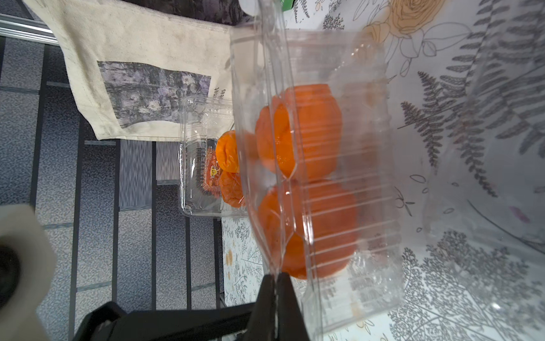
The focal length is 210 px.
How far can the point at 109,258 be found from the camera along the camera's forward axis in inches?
22.28

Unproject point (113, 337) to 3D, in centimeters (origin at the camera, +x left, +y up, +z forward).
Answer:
(6.8, -6.6, 9.3)

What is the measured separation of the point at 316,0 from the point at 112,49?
0.963ft

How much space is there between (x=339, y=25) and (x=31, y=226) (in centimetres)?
23.9

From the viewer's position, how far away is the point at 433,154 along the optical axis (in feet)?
0.432

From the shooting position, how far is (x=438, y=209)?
130 millimetres

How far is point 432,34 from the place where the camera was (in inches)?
5.11

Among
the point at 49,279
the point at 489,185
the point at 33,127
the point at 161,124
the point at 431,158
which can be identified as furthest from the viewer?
the point at 33,127

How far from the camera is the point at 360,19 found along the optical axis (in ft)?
0.581

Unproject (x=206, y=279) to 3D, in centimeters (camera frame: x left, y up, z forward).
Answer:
(20.4, -31.3, 67.2)

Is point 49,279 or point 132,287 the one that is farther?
point 132,287

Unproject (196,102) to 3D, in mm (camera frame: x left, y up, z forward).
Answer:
(154, 129, 427)

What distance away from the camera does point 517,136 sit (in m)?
0.099

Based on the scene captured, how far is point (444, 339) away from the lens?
0.426 ft

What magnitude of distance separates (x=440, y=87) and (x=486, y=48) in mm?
24

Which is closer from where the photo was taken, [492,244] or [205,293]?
[492,244]

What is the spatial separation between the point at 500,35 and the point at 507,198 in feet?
0.245

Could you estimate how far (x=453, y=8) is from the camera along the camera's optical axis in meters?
0.119

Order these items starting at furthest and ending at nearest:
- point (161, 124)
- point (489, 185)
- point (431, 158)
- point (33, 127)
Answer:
point (33, 127), point (161, 124), point (431, 158), point (489, 185)

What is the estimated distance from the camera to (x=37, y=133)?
0.535 meters

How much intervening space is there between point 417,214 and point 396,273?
0.043 meters

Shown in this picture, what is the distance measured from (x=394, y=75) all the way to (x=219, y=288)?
28.23 inches
